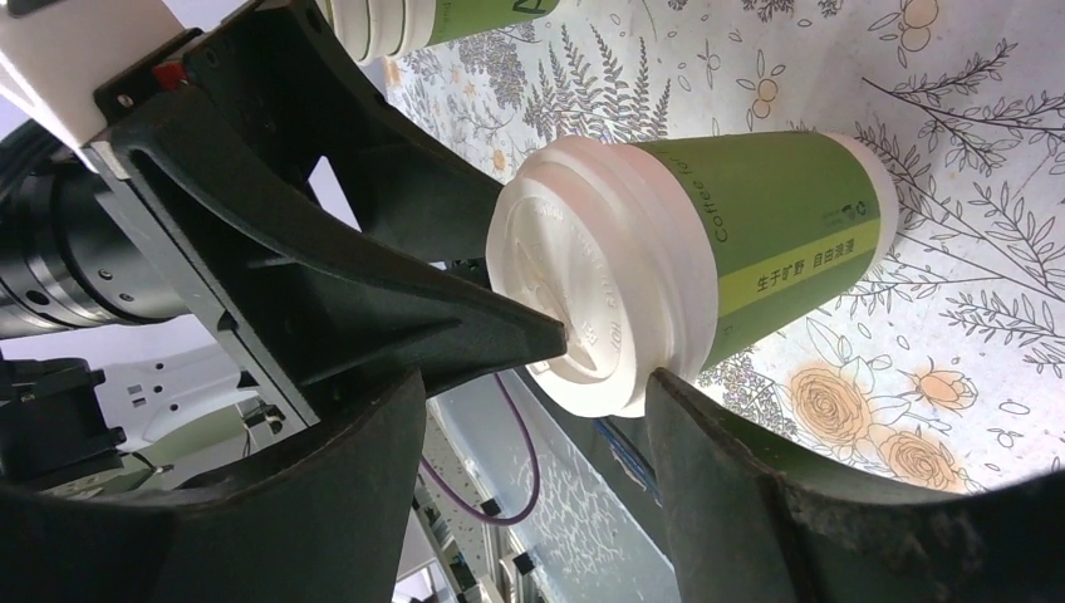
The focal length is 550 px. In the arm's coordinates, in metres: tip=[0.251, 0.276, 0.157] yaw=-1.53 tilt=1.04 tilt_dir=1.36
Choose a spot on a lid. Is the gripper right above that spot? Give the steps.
Lid: at (567, 258)
Going straight down, the gripper lands at: (588, 351)
Error right in the image ~ -0.011 m
Error up in the image ~ 0.026 m
Image right, in the arm's axes = (cos(yaw), sin(yaw)) = (cos(-1.53), sin(-1.53)) = (0.041, -0.999)
Image up, in the arm's axes = (-sin(yaw), cos(yaw)) = (0.999, 0.041)
Move = error right * image right + error up * image up = -0.011 * (0.041, -0.999) + 0.026 * (0.999, 0.041) = (0.026, 0.012) m
New position = tip + move = (0.251, 0.276) + (0.026, 0.012) = (0.277, 0.288) m
Distance to move = sqrt(0.026**2 + 0.012**2) = 0.029 m
Lined up (within 0.02 m)? 0.029 >= 0.02, so no
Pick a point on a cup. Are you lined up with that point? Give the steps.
Cup: at (675, 244)
Going straight down, the gripper lands at: (588, 351)
Error right in the image ~ 0.010 m
Error up in the image ~ 0.036 m
Image right, in the arm's axes = (cos(yaw), sin(yaw)) = (cos(-1.53), sin(-1.53)) = (0.041, -0.999)
Image up, in the arm's axes = (-sin(yaw), cos(yaw)) = (0.999, 0.041)
Move = error right * image right + error up * image up = 0.010 * (0.041, -0.999) + 0.036 * (0.999, 0.041) = (0.036, -0.009) m
New position = tip + move = (0.251, 0.276) + (0.036, -0.009) = (0.287, 0.267) m
Distance to move = sqrt(0.036**2 + (-0.009)**2) = 0.037 m
Lined up (within 0.02 m)? 0.037 >= 0.02, so no
